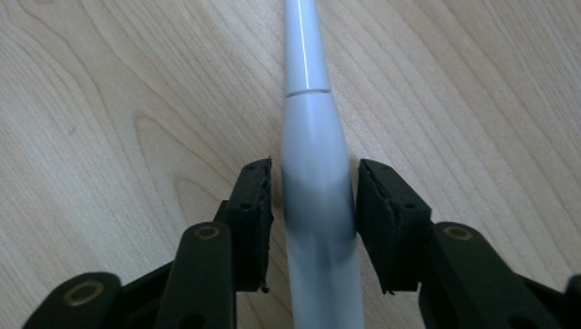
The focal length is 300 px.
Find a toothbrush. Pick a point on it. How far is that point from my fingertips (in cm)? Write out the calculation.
Where the fingertips would meet: at (313, 181), depth: about 11.2 cm
Toothbrush: at (317, 192), depth: about 8.5 cm
Ahead = object depth - fingertip depth = 8.5 - 11.2 = -2.7 cm
Right of the fingertips: about -0.1 cm
Down from the fingertips: about 0.2 cm
Total distance = sqrt(ahead^2 + right^2 + down^2) = sqrt((-2.7)^2 + (-0.1)^2 + 0.2^2) = 2.7 cm
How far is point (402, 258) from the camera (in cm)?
7.1
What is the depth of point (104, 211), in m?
0.117
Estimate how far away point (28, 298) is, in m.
0.120
